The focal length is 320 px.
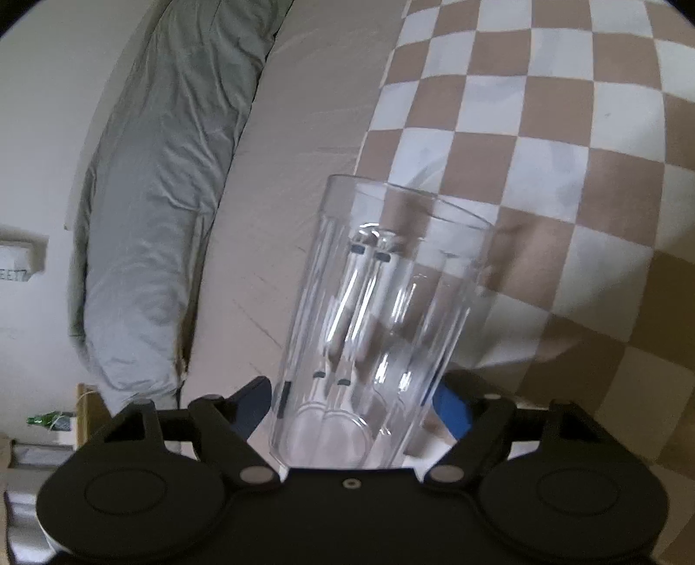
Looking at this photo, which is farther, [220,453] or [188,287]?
[188,287]

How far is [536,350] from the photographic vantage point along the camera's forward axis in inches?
4.79

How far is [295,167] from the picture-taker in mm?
423

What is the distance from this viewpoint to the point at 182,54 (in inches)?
22.20

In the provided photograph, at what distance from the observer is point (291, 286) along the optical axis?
0.406m

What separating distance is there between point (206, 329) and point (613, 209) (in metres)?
0.687

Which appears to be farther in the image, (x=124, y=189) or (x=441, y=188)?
(x=124, y=189)

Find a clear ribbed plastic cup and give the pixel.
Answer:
(378, 322)

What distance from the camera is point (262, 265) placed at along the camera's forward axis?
1.531 ft

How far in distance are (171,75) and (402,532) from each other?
951 millimetres

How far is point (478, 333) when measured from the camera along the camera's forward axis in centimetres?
14.2

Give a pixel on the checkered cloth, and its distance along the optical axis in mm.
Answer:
(543,131), 118 mm

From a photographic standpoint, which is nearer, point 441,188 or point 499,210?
point 499,210

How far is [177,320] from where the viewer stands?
65.8 centimetres

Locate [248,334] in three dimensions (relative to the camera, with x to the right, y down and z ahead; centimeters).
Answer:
(-16.5, 5.0, 47.9)

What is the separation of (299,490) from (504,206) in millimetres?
140

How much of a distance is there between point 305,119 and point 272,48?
1.241 ft

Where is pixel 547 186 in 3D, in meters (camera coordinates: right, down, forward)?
(0.085, -0.052, 0.120)

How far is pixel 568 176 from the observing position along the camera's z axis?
111 millimetres
